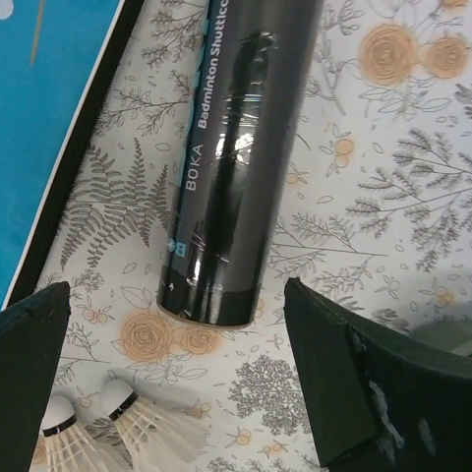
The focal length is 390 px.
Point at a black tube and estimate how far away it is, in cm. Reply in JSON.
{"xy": [257, 51], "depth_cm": 20.5}
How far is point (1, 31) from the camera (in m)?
0.240
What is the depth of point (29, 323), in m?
0.109
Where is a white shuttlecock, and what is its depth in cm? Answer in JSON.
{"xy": [163, 440], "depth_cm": 28.0}
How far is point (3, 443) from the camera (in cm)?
9.3
